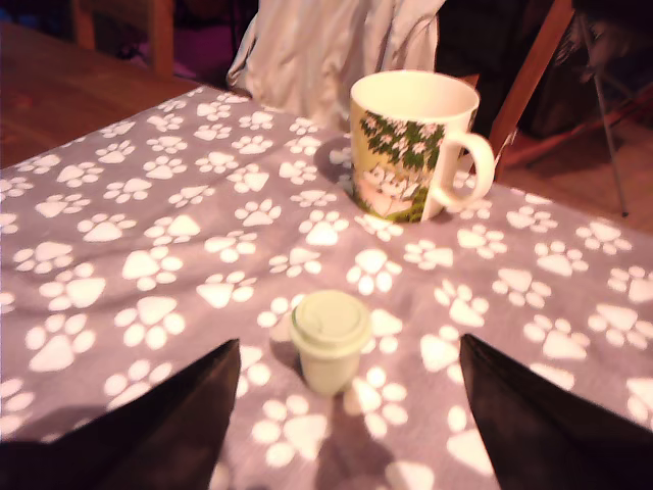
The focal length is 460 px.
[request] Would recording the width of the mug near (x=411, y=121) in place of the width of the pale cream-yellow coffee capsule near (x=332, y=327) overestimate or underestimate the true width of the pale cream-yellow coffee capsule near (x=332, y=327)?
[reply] Overestimate.
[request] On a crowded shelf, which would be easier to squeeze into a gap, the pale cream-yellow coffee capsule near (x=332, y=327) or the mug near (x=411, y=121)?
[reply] The pale cream-yellow coffee capsule.
